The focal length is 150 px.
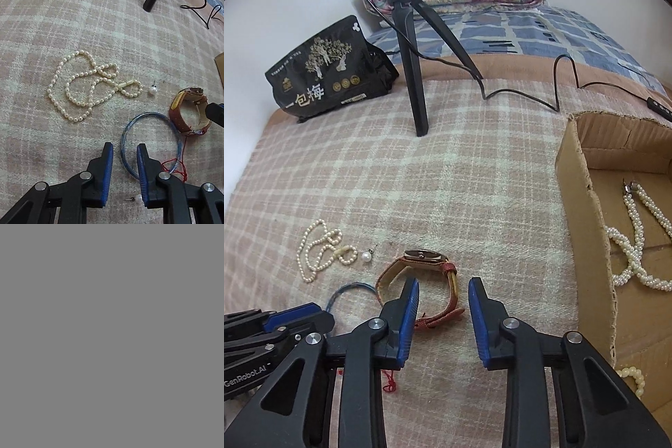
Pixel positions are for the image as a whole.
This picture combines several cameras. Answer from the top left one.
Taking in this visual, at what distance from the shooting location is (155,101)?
14.9 cm

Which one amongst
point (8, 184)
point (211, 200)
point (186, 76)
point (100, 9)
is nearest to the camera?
point (211, 200)

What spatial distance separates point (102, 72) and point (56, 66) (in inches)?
1.73

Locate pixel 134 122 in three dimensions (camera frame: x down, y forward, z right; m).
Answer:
(0.010, 0.137, 0.021)

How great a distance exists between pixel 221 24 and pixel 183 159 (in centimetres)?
41.2

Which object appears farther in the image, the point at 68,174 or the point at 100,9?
the point at 100,9

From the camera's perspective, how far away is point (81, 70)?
0.430 ft

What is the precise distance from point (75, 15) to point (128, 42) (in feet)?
0.23

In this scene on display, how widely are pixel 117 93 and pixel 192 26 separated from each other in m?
0.21

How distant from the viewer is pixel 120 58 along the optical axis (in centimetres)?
14.5

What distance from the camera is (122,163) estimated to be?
12.6cm

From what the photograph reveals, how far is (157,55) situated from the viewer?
163 mm

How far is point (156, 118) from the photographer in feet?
0.48

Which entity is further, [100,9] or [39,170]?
[100,9]

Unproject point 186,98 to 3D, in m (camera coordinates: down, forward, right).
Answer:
(-0.016, 0.156, 0.087)

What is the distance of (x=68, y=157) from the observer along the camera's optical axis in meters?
0.11

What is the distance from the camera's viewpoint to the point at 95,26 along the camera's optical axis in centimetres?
14.4
